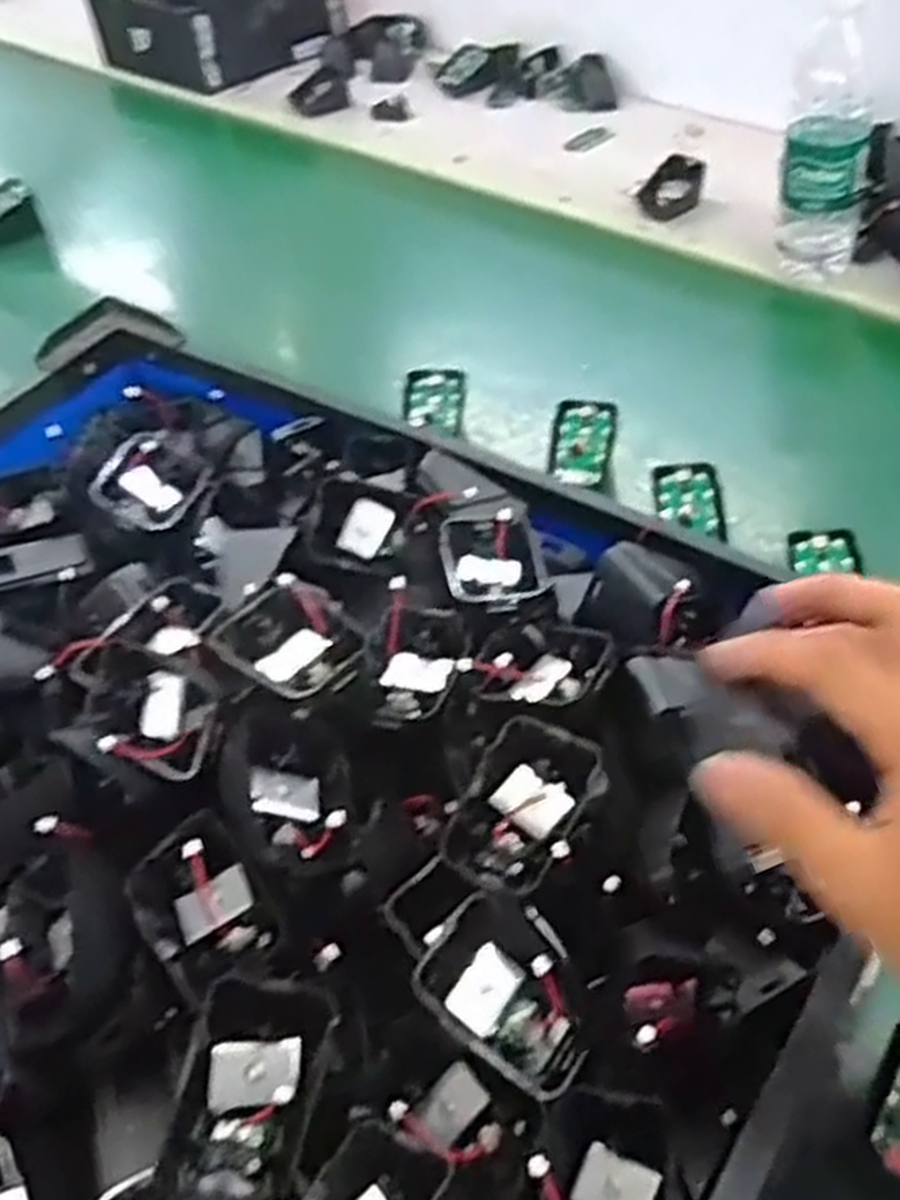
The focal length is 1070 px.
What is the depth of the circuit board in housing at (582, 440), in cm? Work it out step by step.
Opposite edges: (582, 400), (582, 487)
Real size ≈ 5.9 cm
Apparent size = 487 − 400 = 87 px
Depth = focal length × real size ÷ apparent size = 1070 × 5.9 ÷ 87 = 72.6 cm
